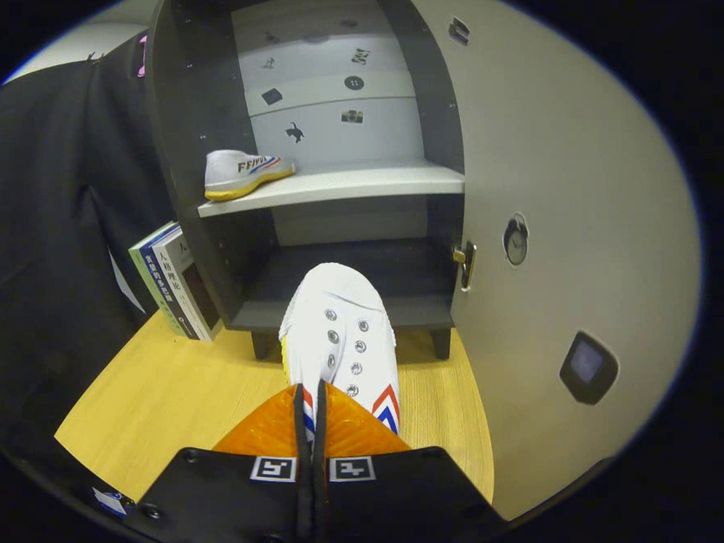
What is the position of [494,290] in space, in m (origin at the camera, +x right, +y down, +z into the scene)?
(0.121, 0.018, 0.221)

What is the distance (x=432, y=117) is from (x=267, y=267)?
1.387 ft

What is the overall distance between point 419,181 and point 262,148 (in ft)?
1.227

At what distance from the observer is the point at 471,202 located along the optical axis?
0.826 ft

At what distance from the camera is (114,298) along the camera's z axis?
0.601m

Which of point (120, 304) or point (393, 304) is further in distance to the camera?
point (120, 304)

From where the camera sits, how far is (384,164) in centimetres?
41.1

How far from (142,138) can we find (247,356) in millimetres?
774

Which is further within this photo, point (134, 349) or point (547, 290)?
point (134, 349)

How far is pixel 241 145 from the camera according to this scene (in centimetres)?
39.9

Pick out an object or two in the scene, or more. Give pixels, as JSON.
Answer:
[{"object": "door", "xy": [561, 180]}, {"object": "open shoe cabinet", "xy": [309, 180]}, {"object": "white shoe", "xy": [342, 334]}]

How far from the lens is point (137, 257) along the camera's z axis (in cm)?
35.8

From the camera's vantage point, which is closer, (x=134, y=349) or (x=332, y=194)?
(x=332, y=194)

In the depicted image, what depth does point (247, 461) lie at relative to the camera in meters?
0.056

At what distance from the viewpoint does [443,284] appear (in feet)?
1.334

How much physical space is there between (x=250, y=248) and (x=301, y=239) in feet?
0.512

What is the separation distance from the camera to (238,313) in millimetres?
363

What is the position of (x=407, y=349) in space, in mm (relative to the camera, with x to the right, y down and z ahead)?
(80, 148, 426)
